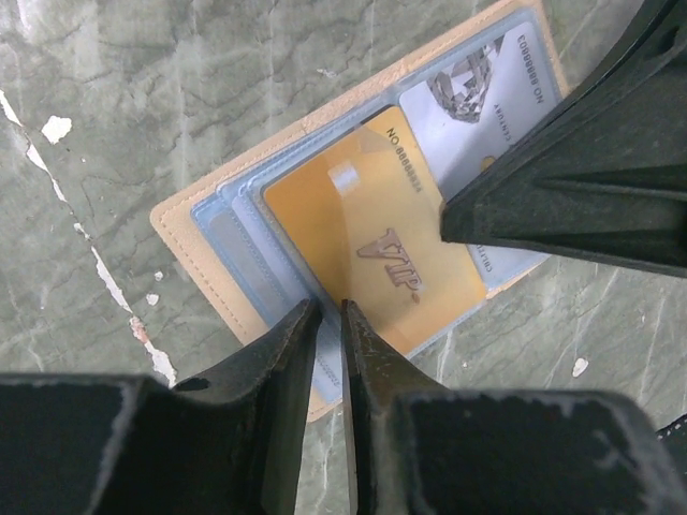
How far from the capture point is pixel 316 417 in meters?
0.174

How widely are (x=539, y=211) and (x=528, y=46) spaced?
0.217ft

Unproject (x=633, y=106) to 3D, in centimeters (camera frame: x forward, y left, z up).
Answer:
(12.0, -8.4, 4.4)

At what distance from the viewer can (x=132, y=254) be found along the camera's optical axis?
0.140 m

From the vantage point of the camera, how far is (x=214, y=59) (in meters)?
0.133

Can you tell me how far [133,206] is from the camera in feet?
0.448

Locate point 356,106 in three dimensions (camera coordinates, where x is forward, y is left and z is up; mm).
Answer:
(148, -5, 54)

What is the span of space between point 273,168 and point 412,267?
0.208ft

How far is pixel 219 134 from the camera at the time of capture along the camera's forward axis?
138mm

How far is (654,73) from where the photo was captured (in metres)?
0.114

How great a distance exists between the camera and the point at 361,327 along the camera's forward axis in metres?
0.119

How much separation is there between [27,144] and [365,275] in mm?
115

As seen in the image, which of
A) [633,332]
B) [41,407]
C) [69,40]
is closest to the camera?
[41,407]

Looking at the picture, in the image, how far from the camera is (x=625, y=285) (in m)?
0.207

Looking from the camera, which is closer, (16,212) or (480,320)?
(16,212)

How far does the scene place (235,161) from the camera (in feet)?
0.465

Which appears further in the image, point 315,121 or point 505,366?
point 505,366

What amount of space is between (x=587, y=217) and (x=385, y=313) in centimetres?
7.7

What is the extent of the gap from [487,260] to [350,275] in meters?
0.060

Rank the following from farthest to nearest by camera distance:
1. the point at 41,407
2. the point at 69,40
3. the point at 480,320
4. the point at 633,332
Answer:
the point at 633,332 → the point at 480,320 → the point at 69,40 → the point at 41,407

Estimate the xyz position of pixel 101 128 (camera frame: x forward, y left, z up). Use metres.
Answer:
(0.128, 0.074, 0.041)

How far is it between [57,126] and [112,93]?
0.062 ft

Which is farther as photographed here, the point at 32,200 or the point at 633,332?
the point at 633,332
